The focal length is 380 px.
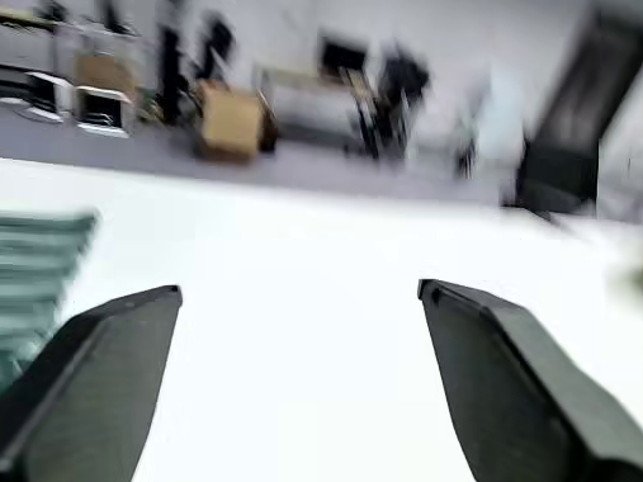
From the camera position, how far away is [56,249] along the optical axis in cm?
30.8

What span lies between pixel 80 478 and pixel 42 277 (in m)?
0.28

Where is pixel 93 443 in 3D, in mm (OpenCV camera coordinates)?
(-37, 33, 62)

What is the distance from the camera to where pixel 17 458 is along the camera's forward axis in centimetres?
4.7

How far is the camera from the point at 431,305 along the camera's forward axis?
0.316 feet

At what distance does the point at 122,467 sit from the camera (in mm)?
71

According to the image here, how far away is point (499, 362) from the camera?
6.5 cm

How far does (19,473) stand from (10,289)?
0.28 m

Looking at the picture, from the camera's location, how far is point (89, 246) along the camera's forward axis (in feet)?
1.05

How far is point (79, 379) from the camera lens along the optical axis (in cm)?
6.0

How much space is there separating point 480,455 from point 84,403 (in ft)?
0.23

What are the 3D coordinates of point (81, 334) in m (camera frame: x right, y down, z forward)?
(-0.041, 0.016, 0.065)

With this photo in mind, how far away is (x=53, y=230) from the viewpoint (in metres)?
0.33

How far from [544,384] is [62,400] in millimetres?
71

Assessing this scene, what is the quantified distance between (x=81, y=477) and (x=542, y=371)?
73 millimetres

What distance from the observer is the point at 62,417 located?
0.06 meters

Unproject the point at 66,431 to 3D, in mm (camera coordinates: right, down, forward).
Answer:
(-38, 28, 56)
